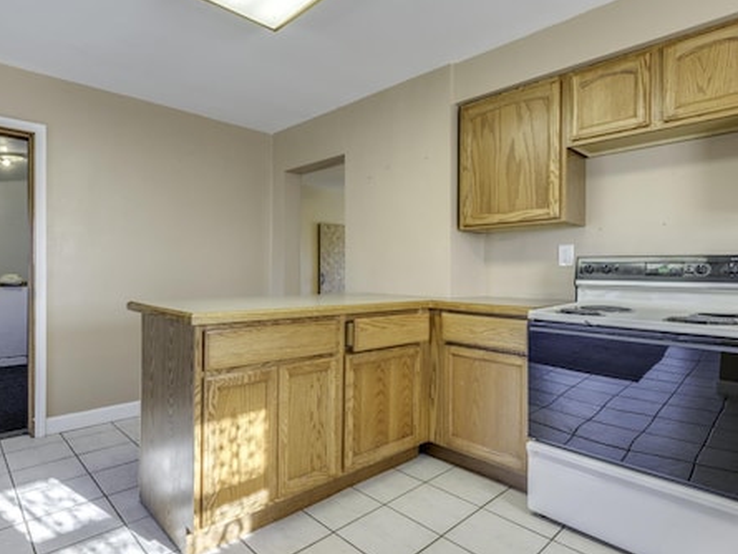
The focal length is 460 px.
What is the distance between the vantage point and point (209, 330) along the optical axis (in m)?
1.67

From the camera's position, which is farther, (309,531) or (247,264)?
(247,264)

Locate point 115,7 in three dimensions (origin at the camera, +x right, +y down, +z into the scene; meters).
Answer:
(-1.23, -1.30, 2.15)

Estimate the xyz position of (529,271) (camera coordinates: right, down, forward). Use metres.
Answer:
(0.99, -0.03, 2.91)

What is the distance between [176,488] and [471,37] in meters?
2.66

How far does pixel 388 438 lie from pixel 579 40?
7.37 ft

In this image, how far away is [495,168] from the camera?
2764 millimetres

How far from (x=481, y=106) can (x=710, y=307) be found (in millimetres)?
1592

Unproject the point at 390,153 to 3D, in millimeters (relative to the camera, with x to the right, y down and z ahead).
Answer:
(140, -859, 3221)

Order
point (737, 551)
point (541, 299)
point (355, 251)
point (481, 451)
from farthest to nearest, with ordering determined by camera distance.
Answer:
point (355, 251) → point (541, 299) → point (481, 451) → point (737, 551)

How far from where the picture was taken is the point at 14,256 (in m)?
5.85

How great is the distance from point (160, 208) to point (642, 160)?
3166mm

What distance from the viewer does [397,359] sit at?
2436mm

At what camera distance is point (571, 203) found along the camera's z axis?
2.57 meters

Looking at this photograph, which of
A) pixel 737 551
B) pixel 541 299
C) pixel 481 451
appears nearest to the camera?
pixel 737 551

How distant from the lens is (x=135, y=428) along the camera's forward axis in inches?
118

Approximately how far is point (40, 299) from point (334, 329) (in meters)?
2.10

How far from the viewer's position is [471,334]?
95.5 inches

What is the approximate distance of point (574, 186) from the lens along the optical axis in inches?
102

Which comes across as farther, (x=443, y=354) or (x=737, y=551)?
(x=443, y=354)

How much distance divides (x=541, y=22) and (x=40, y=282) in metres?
3.32

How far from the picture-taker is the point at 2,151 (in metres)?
4.15
